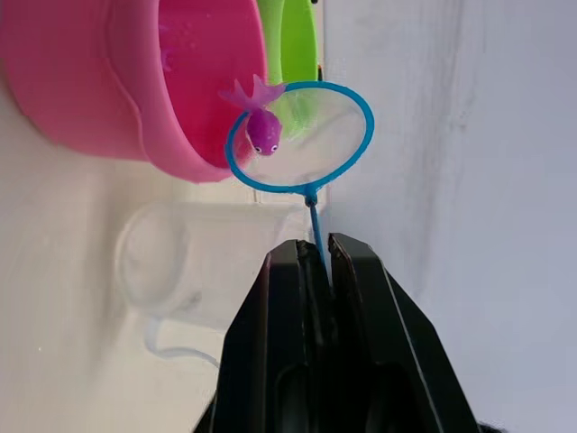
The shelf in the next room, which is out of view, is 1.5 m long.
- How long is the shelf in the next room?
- The shelf in the next room is 1.5 m long.
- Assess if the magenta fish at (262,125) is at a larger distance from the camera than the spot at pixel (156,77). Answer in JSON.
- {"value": true}
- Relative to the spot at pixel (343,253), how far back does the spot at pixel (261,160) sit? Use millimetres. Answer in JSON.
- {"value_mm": 97}
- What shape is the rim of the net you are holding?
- The rim of the net is oval.
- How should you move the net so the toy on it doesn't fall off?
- Move the net slowly and keep it steady, because the toy is resting near the edge of the rim.
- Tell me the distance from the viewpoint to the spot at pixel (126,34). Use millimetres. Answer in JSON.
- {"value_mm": 125}
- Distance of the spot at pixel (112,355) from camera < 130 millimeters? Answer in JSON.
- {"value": false}
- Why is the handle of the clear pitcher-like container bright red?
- The handle isn't bright red; it is clear or whitish like the rest of the container.
